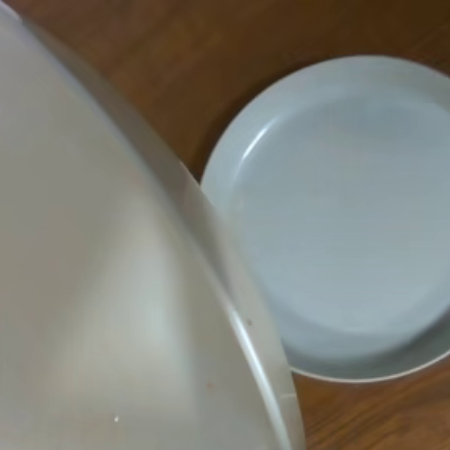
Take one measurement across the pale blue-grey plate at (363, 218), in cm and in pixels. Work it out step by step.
True size ≈ 18.4 cm
Edge pixels: (308, 67), (449, 352)
Apparent size = sqrt((449 - 308)^2 + (352 - 67)^2) = 318 px
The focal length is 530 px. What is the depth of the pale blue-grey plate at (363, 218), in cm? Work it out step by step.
Depth = focal length * true size / apparent size = 530 * 18.4 / 318 = 30.7 cm
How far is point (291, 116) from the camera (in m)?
0.323
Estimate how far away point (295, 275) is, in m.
0.323
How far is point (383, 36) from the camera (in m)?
0.332
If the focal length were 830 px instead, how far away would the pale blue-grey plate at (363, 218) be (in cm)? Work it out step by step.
Depth = focal length * true size / apparent size = 830 * 18.4 / 318 = 48.0 cm
